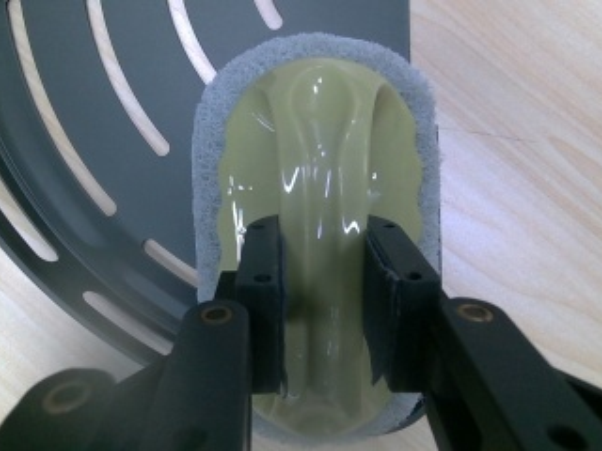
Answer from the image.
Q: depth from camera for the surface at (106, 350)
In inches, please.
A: About 8.1 in
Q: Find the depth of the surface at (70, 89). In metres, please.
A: About 0.196 m
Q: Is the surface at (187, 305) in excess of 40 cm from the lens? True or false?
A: False
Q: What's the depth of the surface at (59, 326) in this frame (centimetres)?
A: About 20.6 cm
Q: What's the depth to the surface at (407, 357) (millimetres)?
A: About 80 mm
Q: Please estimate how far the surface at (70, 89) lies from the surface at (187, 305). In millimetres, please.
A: About 121 mm
